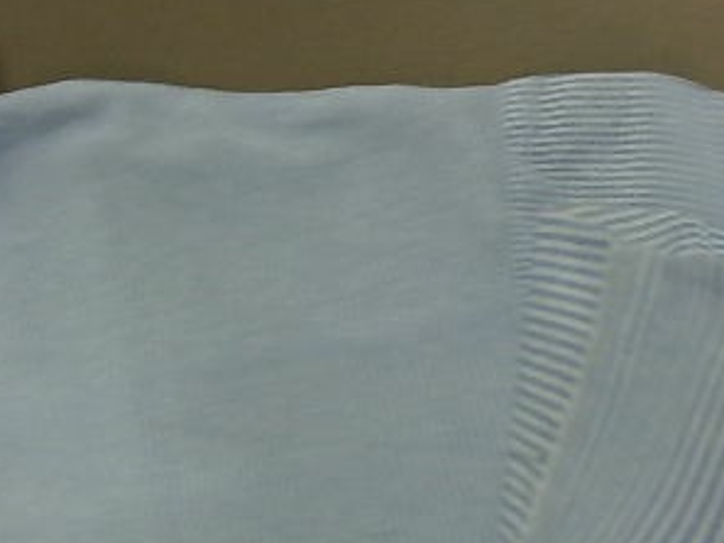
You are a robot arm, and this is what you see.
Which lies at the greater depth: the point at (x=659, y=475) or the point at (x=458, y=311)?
The point at (x=458, y=311).

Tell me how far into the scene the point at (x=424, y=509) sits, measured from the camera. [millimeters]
314 millimeters.

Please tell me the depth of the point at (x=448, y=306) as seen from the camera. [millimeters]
321 millimeters.

